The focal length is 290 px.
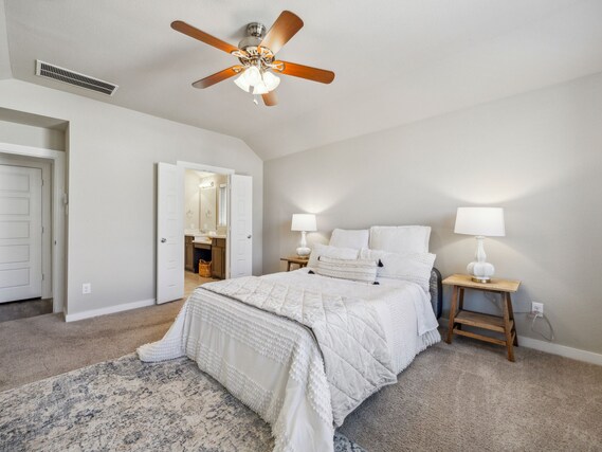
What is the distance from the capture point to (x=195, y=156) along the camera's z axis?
14.5 feet

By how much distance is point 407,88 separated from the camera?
2969 millimetres

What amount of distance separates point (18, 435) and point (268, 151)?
4.34m

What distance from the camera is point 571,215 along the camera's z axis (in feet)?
7.87

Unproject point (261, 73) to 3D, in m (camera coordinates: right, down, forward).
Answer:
(-0.29, -1.13, 2.12)

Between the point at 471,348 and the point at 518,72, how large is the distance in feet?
8.16

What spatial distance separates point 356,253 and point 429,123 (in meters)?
1.71

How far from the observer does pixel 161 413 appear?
67.7 inches

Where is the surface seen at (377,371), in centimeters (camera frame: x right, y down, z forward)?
(48, 91, 178)

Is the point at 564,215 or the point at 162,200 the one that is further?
the point at 162,200

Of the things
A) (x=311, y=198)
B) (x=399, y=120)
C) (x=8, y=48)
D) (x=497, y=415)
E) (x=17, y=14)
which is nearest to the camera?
(x=497, y=415)

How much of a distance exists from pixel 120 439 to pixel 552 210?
3.55 meters

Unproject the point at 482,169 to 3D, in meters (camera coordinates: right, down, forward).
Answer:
(1.84, -0.57, 2.86)

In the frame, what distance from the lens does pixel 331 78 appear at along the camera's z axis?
6.83 ft

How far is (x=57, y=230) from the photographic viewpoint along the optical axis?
3.67 metres

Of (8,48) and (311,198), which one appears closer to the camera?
(8,48)

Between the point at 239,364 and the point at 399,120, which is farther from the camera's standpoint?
the point at 399,120

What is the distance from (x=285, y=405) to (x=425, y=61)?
292cm

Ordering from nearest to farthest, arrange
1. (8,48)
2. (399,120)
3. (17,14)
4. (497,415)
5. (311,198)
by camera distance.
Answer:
(497,415)
(17,14)
(8,48)
(399,120)
(311,198)

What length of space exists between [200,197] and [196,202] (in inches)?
6.9

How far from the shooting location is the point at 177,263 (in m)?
4.11

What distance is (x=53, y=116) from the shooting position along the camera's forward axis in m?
3.19

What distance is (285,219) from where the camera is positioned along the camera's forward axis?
197 inches
